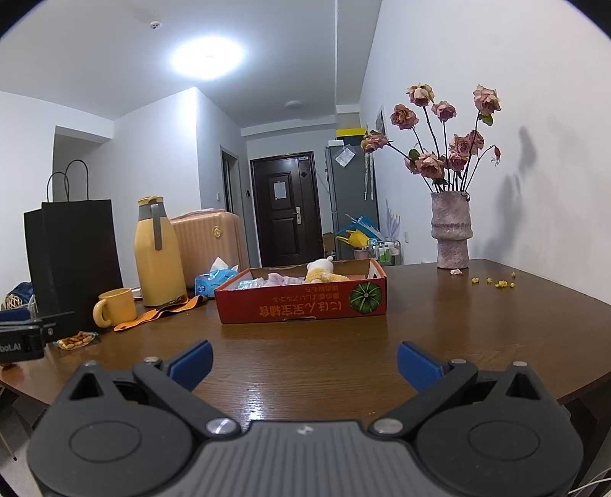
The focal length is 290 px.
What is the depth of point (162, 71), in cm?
213.6
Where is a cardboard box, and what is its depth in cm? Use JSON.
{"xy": [357, 297], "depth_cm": 50.5}
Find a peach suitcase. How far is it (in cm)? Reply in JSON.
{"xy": [209, 233], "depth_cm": 84.4}
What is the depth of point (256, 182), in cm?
507.4
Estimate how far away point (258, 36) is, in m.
1.922
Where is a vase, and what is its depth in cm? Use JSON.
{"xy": [450, 221], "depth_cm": 76.5}
